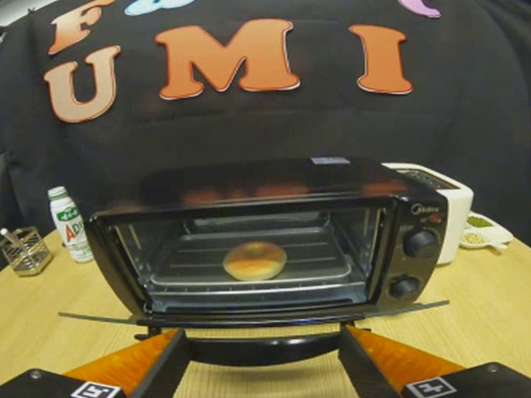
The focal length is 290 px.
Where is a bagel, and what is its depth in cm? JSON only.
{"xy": [257, 258], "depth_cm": 32.6}
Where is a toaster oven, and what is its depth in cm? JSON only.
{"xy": [341, 220], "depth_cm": 41.4}
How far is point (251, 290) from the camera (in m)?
0.324
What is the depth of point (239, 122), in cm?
80.3
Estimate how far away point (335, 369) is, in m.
0.267
